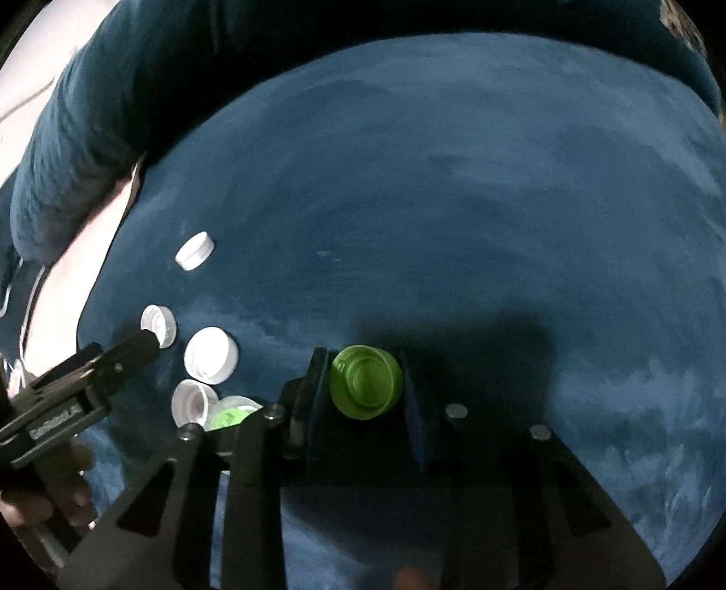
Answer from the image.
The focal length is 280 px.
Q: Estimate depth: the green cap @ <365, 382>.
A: About 109mm
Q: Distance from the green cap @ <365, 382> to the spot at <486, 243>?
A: About 83mm
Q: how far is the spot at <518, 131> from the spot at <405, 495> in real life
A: About 211mm
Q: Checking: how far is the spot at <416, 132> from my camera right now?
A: About 159mm
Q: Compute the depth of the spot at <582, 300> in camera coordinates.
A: About 100mm
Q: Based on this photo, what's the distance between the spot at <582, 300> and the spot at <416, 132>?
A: About 139mm
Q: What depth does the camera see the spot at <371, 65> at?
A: About 222mm
